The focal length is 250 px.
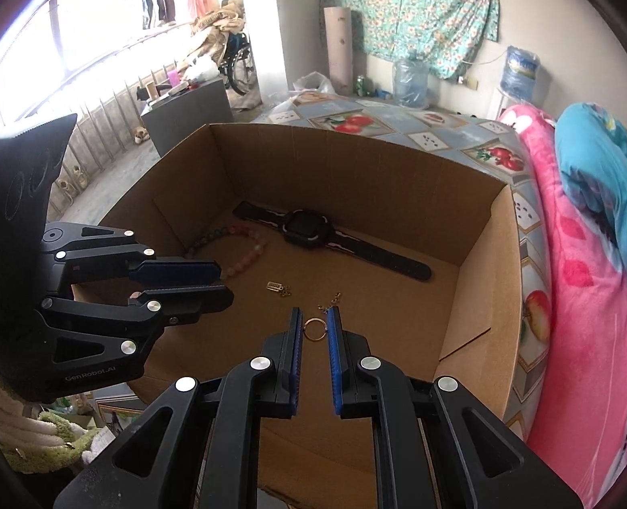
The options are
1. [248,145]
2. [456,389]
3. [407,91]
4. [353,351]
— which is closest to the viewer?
[456,389]

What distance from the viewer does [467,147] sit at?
0.346 m

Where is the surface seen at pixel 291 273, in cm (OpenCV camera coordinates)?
(-2.1, 1.9, 23.6)

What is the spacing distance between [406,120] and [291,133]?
1.100ft

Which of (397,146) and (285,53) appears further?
(285,53)

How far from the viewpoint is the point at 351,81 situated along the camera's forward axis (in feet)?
5.144

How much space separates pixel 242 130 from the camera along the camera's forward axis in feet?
0.716

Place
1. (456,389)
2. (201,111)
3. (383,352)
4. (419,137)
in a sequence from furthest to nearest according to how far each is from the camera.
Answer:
(201,111) → (419,137) → (383,352) → (456,389)

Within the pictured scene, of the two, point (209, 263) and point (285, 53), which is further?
point (285, 53)

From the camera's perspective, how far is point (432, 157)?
15.3 cm

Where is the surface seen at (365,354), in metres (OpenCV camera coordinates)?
(0.019, 0.037, 0.085)

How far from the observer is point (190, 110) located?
3.695 feet

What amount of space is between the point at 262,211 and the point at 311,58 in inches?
72.65

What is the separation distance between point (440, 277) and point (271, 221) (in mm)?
186

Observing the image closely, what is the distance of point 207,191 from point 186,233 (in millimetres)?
55

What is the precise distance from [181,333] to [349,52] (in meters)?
1.984

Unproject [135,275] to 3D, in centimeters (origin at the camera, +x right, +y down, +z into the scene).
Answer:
(-10.4, 1.2, 11.7)

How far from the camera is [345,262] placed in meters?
0.237

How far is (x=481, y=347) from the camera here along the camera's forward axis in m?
0.103

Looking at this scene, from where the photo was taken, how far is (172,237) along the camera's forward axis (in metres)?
0.244

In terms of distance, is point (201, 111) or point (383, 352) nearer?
point (383, 352)

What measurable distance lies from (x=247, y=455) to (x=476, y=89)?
2.054 meters

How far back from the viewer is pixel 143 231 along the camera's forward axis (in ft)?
0.678
